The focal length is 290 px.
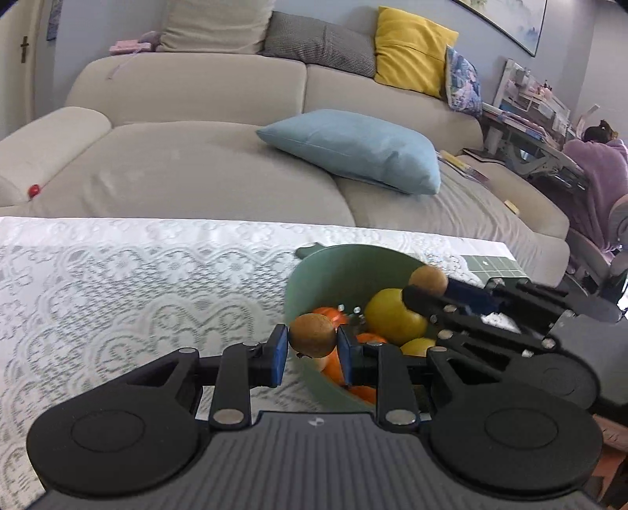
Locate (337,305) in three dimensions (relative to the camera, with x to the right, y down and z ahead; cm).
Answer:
(2.5, 4.9, 33.3)

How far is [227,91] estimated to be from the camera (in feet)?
3.024

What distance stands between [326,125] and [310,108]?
46.8 centimetres

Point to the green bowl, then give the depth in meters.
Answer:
(314,271), 0.286 meters

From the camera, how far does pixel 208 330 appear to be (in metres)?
0.280

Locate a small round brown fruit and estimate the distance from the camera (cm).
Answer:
[313, 340], 14.5 cm

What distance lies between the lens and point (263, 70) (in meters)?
0.933

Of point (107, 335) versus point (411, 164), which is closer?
point (107, 335)

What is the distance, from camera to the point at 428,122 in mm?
1179

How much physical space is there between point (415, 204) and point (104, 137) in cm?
91.2

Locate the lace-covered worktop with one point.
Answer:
(118,283)

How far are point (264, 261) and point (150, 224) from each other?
191 mm

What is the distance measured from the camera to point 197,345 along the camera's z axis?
0.262 meters

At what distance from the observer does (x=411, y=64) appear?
103.5 centimetres

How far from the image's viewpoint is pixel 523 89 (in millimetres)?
1218

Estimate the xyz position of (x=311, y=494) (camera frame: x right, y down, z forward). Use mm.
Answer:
(-1, 41, 39)

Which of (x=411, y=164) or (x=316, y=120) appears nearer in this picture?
(x=411, y=164)

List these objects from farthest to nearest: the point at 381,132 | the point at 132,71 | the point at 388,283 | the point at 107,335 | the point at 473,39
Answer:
the point at 473,39 → the point at 132,71 → the point at 381,132 → the point at 388,283 → the point at 107,335

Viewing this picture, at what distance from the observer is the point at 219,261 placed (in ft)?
1.200

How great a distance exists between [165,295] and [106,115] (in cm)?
100.7
